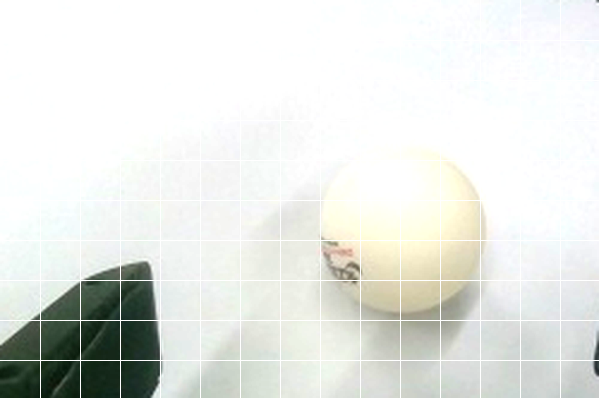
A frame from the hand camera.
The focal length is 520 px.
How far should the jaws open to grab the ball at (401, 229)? approx. 1.5 inches
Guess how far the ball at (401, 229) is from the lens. approx. 4.4 inches
